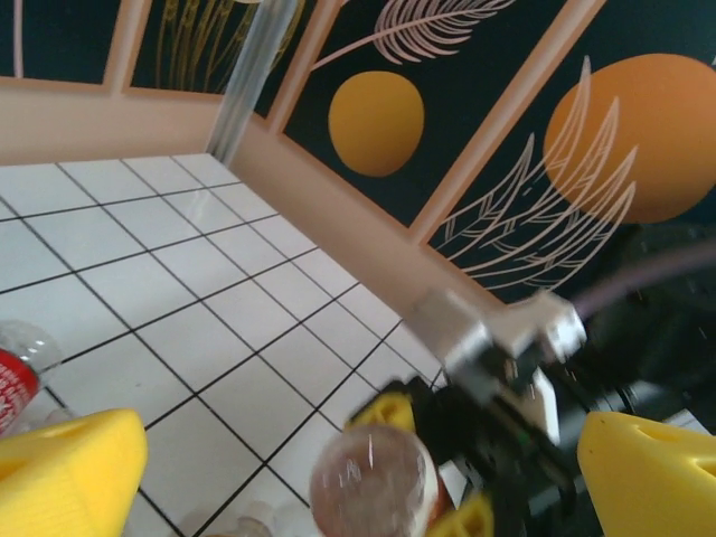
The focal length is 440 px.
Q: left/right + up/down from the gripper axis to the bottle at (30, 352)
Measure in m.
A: left by 0.261 m; down by 0.141 m
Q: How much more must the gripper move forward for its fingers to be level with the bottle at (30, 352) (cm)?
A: about 21.2 cm
